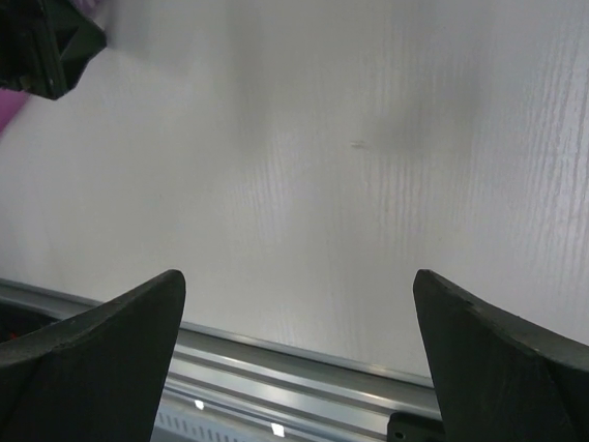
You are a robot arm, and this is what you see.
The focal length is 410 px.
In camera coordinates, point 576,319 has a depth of 23.8 centimeters.
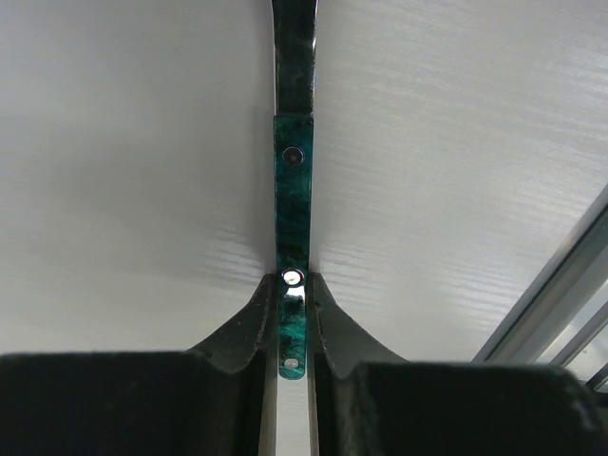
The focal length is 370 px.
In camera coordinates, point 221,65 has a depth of 10.7 centimeters.
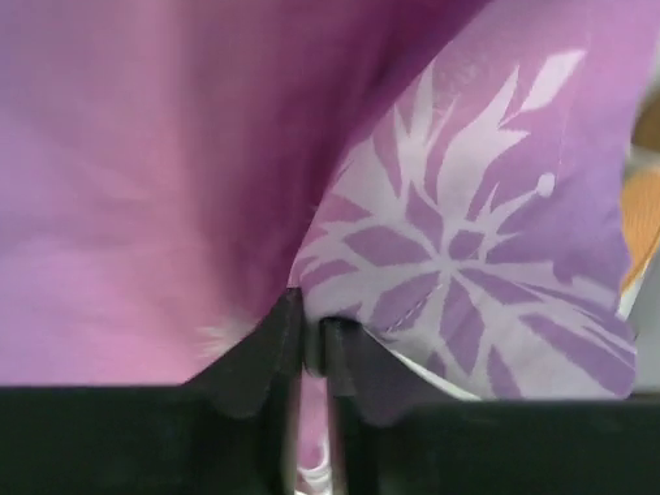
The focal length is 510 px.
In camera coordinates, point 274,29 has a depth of 24.1 centimeters.
